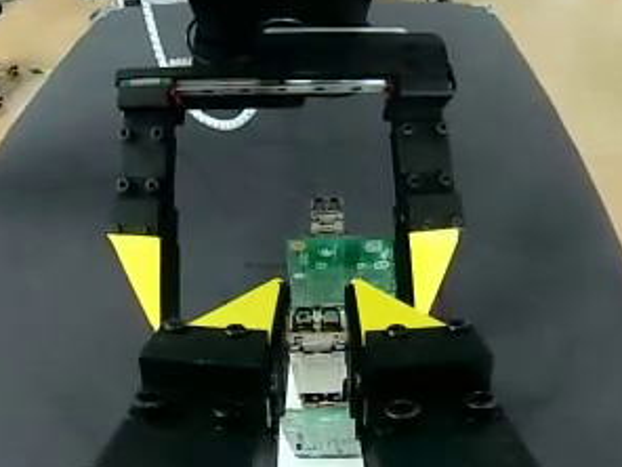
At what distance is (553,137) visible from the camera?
433 millimetres

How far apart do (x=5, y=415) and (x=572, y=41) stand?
2.563m

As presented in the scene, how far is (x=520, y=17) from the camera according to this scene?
2.051 m

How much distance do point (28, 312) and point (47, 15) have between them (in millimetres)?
2984

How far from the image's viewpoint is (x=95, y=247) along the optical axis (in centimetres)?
36.7

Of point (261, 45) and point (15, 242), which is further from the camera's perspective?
point (15, 242)

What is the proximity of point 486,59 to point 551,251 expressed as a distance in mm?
309

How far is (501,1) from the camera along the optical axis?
2172 millimetres

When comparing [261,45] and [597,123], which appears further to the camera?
[597,123]

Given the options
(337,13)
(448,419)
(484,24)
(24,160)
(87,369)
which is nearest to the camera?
(448,419)

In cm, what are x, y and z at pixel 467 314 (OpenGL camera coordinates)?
(11.6, -6.6, -32.1)

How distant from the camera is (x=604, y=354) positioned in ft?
0.931

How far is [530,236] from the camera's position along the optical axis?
358 mm

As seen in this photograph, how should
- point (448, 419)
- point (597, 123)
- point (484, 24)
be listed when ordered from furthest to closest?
point (597, 123)
point (484, 24)
point (448, 419)

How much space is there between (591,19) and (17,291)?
9.524 feet

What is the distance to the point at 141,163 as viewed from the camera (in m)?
0.157

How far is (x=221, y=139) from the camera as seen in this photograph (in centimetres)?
44.7

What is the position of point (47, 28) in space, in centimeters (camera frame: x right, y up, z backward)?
(-172.3, 118.9, -225.2)

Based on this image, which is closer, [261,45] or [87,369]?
[261,45]

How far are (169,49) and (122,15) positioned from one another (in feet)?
0.579

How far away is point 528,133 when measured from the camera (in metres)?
0.438

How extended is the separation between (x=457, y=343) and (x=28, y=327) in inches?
14.00

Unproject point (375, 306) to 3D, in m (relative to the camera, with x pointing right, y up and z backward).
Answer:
(0.015, -0.018, -0.104)
